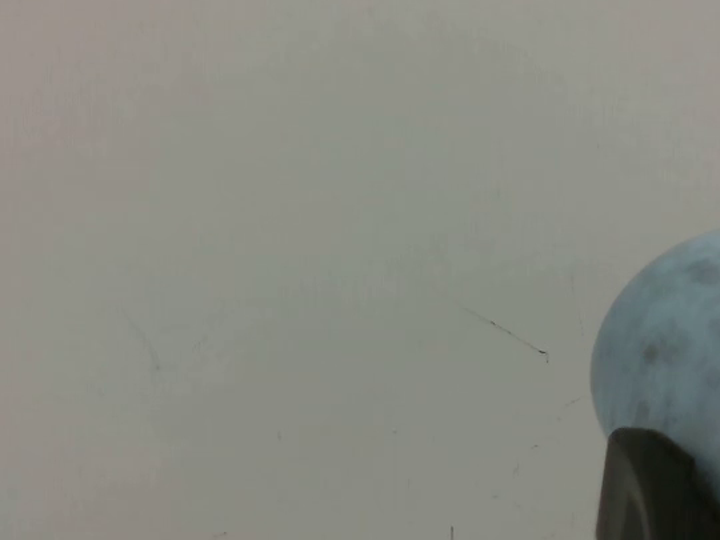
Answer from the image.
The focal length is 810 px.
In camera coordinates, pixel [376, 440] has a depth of 552mm.
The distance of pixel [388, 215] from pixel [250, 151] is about 101mm.
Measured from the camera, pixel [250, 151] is 498mm away.
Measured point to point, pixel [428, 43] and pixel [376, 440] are 267mm apart.
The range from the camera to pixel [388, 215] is 536mm.
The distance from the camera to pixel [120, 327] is 482mm.
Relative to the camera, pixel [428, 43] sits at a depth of 529mm.
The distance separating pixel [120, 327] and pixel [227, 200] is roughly 98mm.
